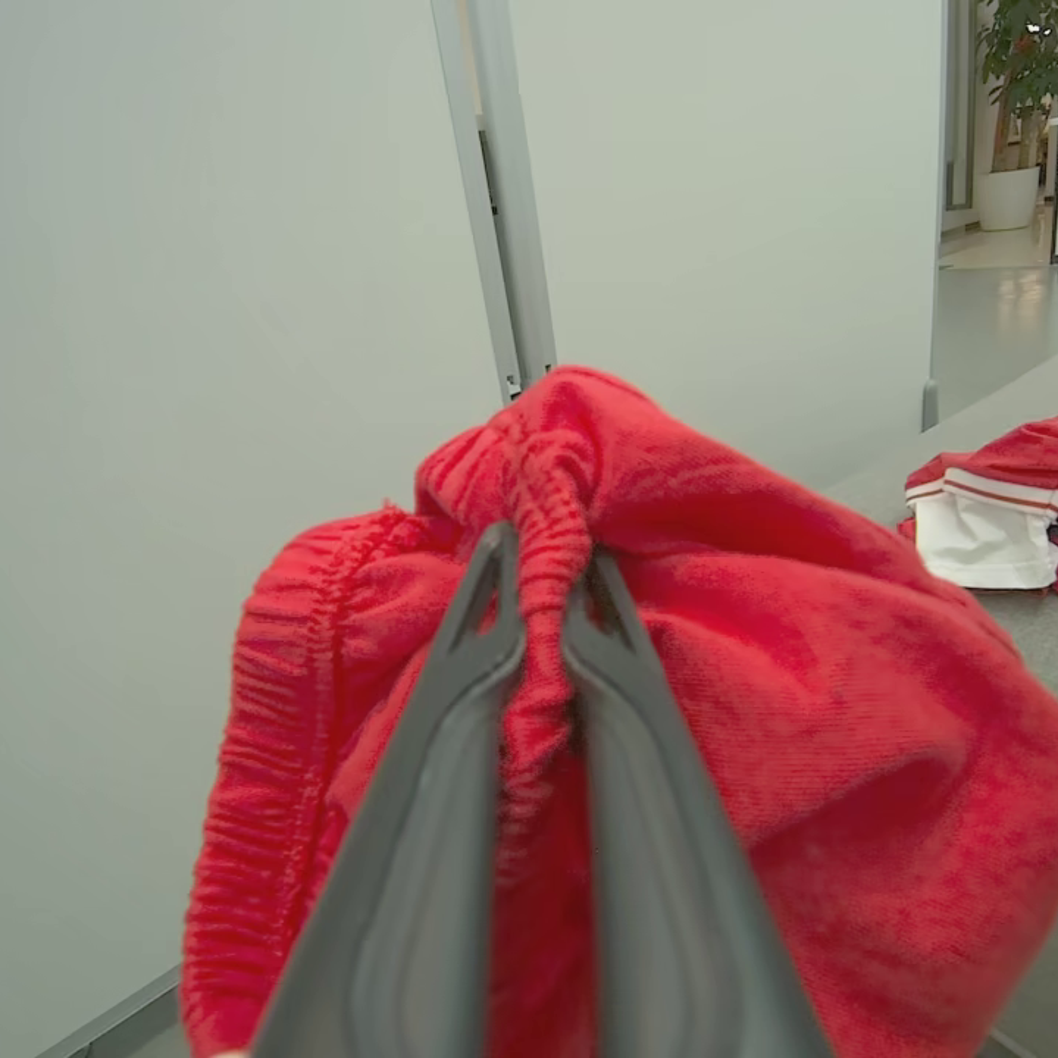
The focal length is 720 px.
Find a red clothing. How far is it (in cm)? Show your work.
Position in the image: (1051, 509)
Endpoints: (1033, 586), (1048, 419)
Size in the image = sqrt((1048 - 1033)^2 + (586 - 419)^2) = 168 px
Physical size: about 10.8 cm
Distance = focal length * physical size / size in the image = 720 * 10.8 / 168 = 46.3 cm
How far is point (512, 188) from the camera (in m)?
0.721
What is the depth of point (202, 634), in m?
0.609
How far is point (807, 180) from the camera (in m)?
1.011
